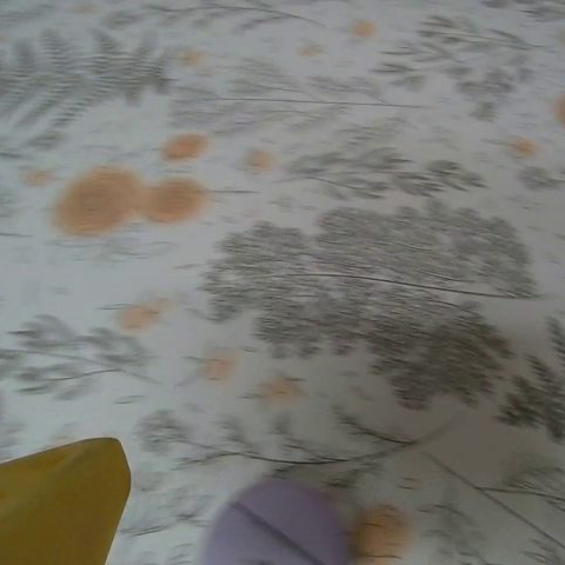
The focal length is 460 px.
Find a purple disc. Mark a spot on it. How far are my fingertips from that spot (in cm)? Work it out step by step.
Where the fingertips would meet: pixel (356, 457), depth ≈ 9.3 cm
Purple disc: pixel (277, 523), depth ≈ 15.1 cm
Ahead = object depth - fingertip depth = 15.1 - 9.3 = 5.8 cm
Right of the fingertips ≈ -2.6 cm
Down from the fingertips ≈ 4.4 cm
Distance = √(ahead² + right² + down²) = √(5.8² + (-2.6)² + 4.4²) = 7.7 cm
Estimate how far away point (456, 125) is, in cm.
26.4
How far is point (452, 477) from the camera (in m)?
0.175
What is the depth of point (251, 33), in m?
0.312
